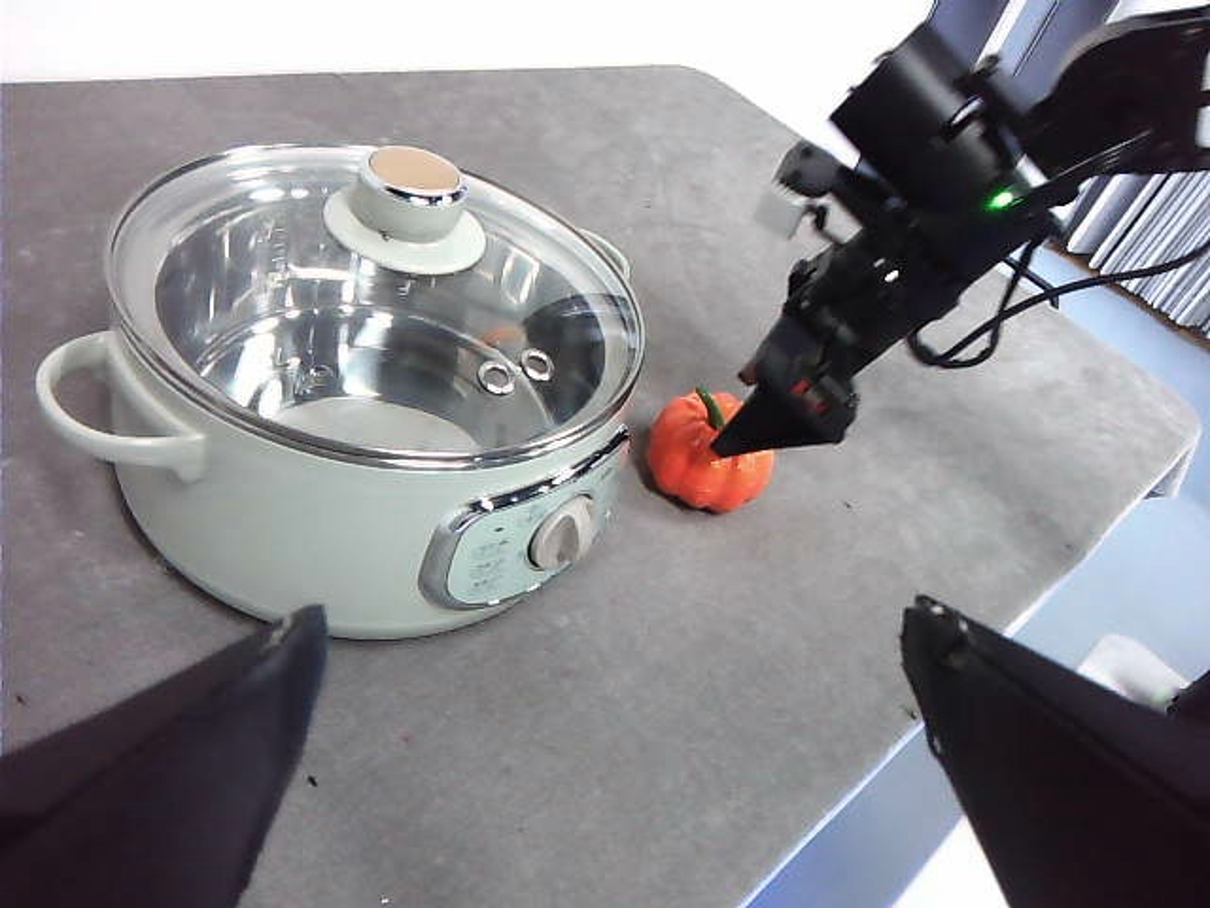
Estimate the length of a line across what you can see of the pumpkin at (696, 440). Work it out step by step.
Actual size ~ 7.8 cm
Edges: (671, 401), (738, 504)
Size in the image = sqrt((738 - 671)**2 + (504 - 401)**2) = 123 px
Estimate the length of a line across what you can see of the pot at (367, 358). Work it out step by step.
Actual size ~ 21.4 cm
Edges: (240, 607), (460, 174)
Size in the image = sqrt((460 - 240)**2 + (607 - 174)**2) = 486 px
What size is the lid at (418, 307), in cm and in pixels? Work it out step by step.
Actual size ~ 24.1 cm
Edges: (115, 296), (638, 315)
Size in the image = sqrt((638 - 115)**2 + (315 - 296)**2) = 523 px
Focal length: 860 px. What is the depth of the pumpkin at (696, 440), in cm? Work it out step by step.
Depth = focal length * actual size / size in the image = 860 * 7.8 / 123 = 54.5 cm
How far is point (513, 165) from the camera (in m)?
0.83
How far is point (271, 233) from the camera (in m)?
0.45
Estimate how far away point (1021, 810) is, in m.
0.10
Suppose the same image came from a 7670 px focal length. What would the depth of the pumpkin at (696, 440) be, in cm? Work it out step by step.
Depth = focal length * actual size / size in the image = 7670 * 7.8 / 123 = 486.4 cm
